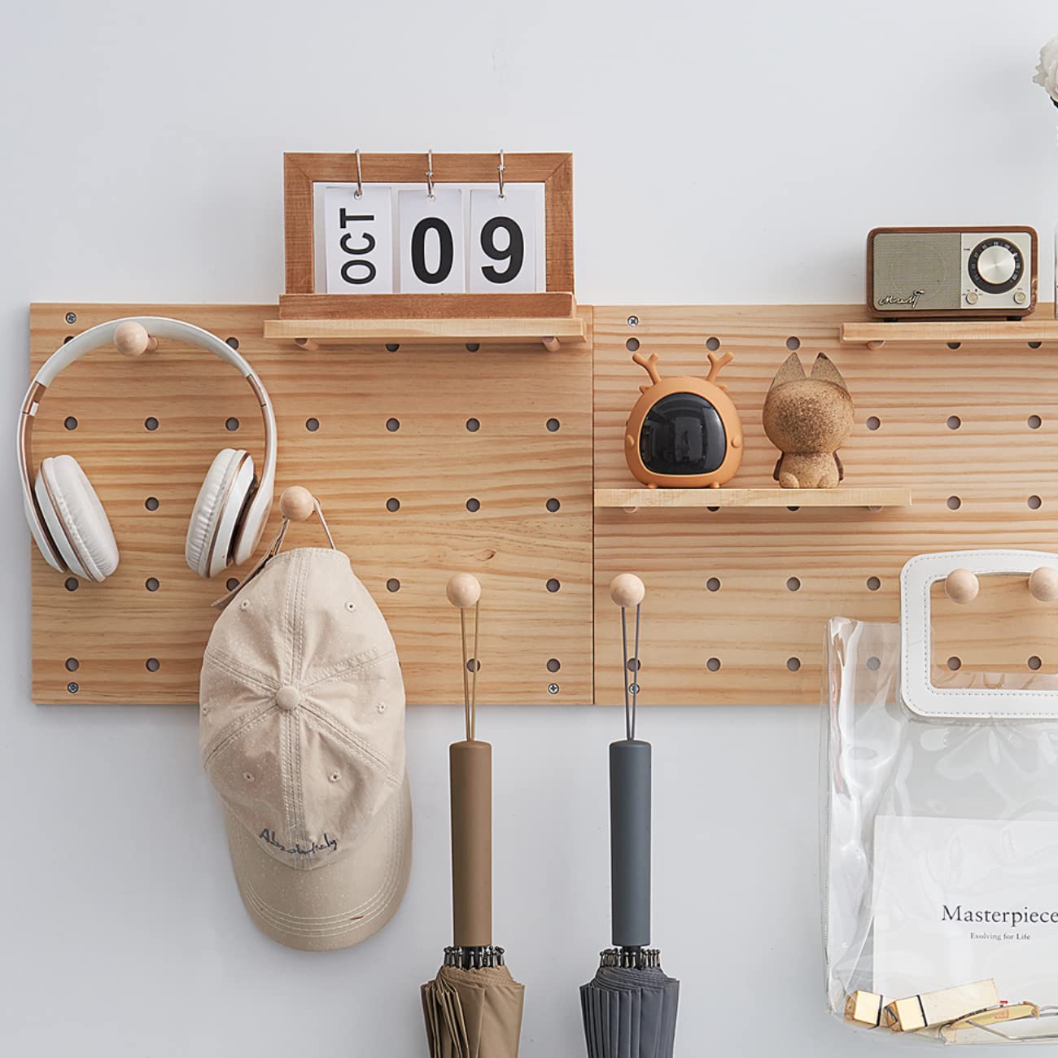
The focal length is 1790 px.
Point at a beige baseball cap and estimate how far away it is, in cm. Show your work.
Position in the image: (311, 750)
Edge pixels: (289, 551), (329, 949)
Apparent size = sqrt((329 - 289)^2 + (949 - 551)^2) = 400 px
Real size ≈ 26.8 cm
Distance = focal length * real size / apparent size = 1790 * 26.8 / 400 = 119.9 cm
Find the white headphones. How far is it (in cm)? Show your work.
Position in the image: (78, 501)
Edge pixels: (17, 459), (273, 480)
Apparent size = sqrt((273 - 17)^2 + (480 - 459)^2) = 257 px
Real size ≈ 17.6 cm
Distance = focal length * real size / apparent size = 1790 * 17.6 / 257 = 122.6 cm
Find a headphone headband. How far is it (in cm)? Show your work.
Position in the image: (156, 330)
Edge pixels: (28, 390), (275, 447)
Apparent size = sqrt((275 - 28)^2 + (447 - 390)^2) = 253 px
Real size ≈ 17.5 cm
Distance = focal length * real size / apparent size = 1790 * 17.5 / 253 = 123.8 cm
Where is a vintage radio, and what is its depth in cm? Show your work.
Position in the image: (951, 272)
Edge pixels: (867, 274), (1036, 270)
Apparent size = sqrt((1036 - 867)^2 + (274 - 270)^2) = 169 px
Real size ≈ 11.4 cm
Distance = focal length * real size / apparent size = 1790 * 11.4 / 169 = 120.7 cm
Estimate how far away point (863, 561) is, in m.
1.266
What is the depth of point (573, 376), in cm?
127.0
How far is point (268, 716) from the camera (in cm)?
117.7
